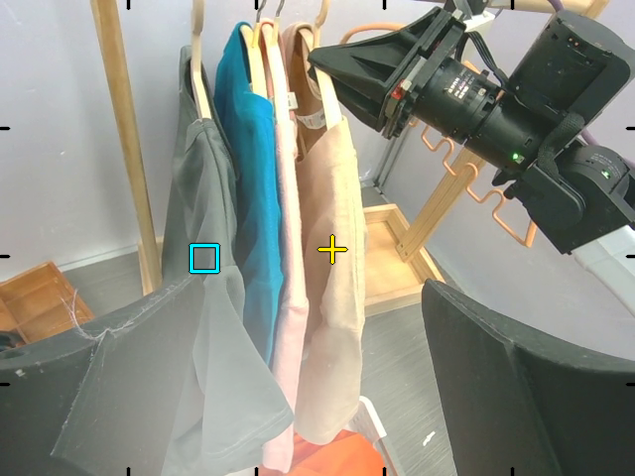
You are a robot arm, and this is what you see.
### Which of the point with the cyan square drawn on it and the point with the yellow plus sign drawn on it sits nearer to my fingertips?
The point with the cyan square drawn on it

